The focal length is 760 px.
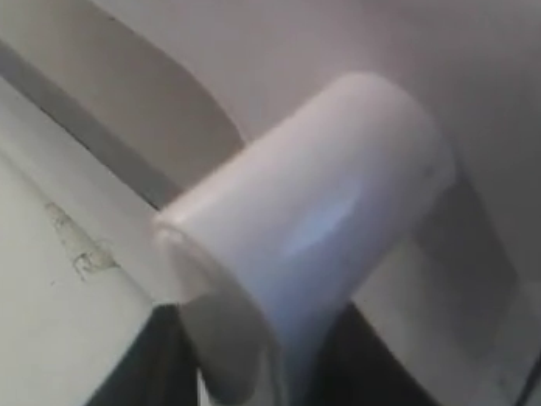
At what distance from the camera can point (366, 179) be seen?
9.5 cm

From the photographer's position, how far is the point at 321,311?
93 millimetres

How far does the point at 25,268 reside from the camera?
0.349m

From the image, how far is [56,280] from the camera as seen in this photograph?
345 mm

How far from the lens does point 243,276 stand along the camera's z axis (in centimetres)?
8.8

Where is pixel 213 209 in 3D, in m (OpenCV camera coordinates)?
(-0.007, 0.001, 0.092)

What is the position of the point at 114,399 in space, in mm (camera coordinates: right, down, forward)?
(-18, 23, 89)

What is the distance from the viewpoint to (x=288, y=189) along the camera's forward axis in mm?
93

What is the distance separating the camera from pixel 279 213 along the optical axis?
0.299 ft

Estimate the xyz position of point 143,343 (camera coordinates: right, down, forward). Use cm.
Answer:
(-1.7, 1.9, 10.4)

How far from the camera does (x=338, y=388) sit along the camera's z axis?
93 millimetres

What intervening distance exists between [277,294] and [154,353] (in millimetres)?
21

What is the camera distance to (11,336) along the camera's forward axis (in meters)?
0.330
